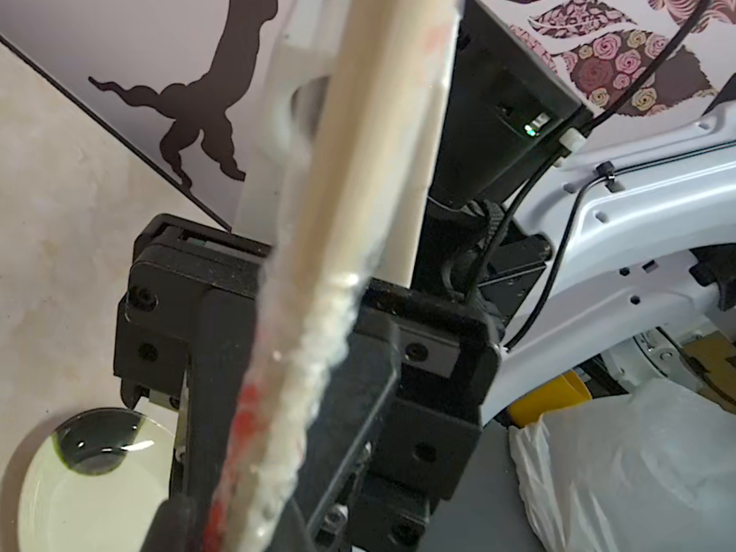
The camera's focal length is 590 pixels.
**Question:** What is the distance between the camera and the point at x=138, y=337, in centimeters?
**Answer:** 16.6 centimeters.

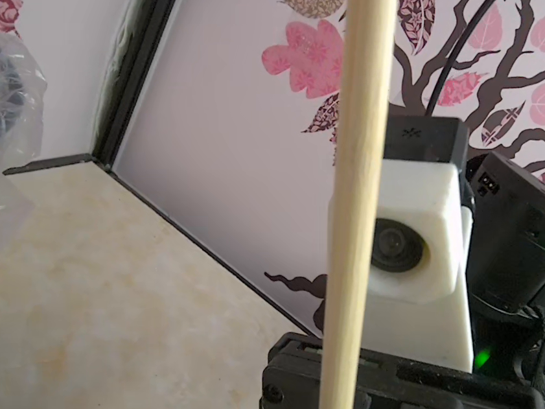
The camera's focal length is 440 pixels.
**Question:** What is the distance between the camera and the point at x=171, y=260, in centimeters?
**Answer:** 70.2 centimeters.

